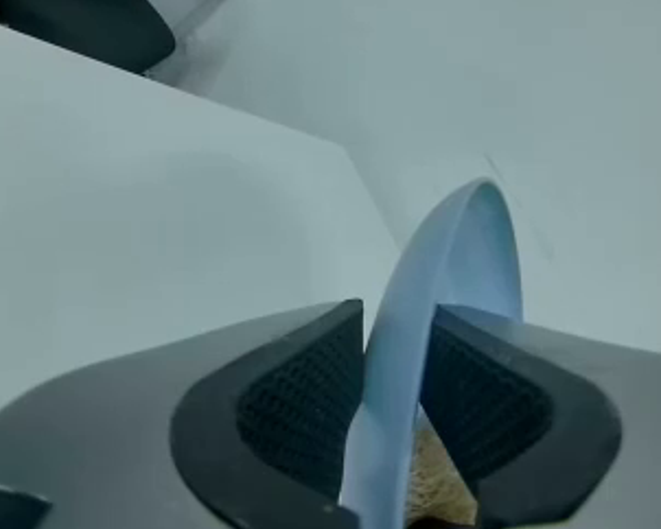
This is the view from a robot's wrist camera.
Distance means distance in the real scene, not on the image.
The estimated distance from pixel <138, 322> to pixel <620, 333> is 97.6cm.
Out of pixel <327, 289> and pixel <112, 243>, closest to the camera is pixel <112, 243>.
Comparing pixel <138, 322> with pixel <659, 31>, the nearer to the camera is pixel <138, 322>.
